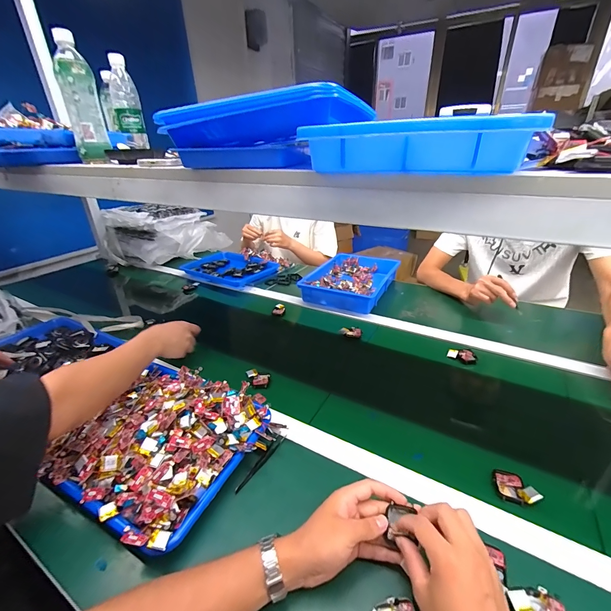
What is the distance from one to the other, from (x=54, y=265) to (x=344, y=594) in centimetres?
196.2

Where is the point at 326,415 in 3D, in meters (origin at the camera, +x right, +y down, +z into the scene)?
(0.038, 0.203, 0.576)

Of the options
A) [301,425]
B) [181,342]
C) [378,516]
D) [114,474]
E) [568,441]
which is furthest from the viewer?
[568,441]

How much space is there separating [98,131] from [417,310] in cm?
85.2

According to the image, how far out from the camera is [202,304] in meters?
1.425

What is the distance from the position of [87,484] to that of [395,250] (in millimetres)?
2545

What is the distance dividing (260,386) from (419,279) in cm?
68.4

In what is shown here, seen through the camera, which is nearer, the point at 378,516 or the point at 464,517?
the point at 464,517

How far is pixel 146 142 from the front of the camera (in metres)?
0.789

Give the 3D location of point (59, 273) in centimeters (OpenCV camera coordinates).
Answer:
(-99.0, -12.7, 125.7)

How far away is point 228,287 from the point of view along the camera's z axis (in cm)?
101.8

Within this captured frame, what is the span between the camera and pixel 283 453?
0.512m

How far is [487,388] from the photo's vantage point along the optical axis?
1.091m

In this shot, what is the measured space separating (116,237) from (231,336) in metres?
1.046

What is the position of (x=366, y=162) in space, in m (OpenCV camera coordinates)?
(0.061, -0.143, 0.313)

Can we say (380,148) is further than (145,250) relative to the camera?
No

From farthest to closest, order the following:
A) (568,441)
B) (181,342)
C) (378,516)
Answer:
(568,441) → (181,342) → (378,516)

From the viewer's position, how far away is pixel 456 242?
1.073 metres

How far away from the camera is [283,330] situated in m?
1.353

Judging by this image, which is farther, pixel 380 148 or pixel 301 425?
pixel 301 425

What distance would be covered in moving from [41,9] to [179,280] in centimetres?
100.8

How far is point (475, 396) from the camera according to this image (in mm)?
1111

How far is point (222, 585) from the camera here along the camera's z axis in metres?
0.314
